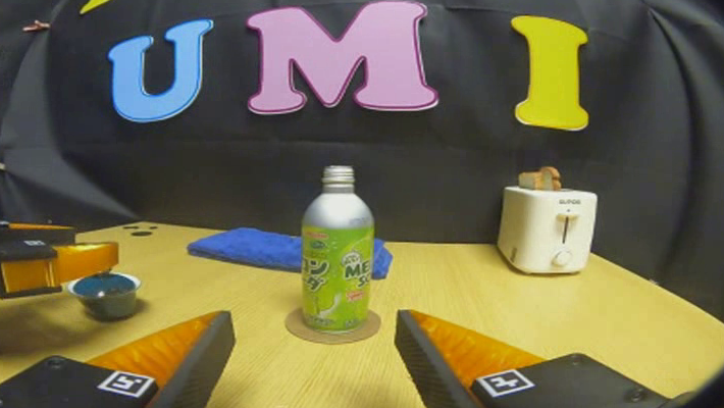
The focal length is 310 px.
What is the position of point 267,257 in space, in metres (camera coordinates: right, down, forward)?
(-0.142, 0.093, 0.451)

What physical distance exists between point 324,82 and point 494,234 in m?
0.480

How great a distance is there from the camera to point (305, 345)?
0.245 metres

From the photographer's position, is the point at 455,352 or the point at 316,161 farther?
the point at 316,161

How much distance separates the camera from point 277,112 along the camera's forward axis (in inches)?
22.00

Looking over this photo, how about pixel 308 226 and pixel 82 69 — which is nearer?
pixel 308 226

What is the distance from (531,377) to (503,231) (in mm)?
504

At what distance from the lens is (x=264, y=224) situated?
0.641 metres

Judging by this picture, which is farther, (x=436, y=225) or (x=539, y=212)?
(x=436, y=225)

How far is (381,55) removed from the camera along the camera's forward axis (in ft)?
1.673

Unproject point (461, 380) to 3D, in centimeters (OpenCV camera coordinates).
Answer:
(3.6, 6.4, 8.0)

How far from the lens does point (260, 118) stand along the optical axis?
0.565 meters

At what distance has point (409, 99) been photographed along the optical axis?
53.6 cm

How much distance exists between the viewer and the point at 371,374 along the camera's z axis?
20.5cm

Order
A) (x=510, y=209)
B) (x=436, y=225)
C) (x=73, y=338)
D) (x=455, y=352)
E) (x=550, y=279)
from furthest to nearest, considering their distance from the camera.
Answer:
(x=436, y=225) → (x=510, y=209) → (x=550, y=279) → (x=73, y=338) → (x=455, y=352)

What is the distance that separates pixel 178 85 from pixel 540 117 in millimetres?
764

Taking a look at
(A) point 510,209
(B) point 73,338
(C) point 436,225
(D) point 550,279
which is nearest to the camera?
(B) point 73,338

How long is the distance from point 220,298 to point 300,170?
0.342 meters

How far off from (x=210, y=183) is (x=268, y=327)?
46.5 cm

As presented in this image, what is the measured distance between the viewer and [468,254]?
21.26 inches

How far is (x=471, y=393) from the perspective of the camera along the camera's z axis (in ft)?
0.235

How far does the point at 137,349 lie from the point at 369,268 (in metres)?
0.222

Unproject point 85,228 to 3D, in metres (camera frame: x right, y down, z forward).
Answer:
(-0.771, 0.072, 0.594)
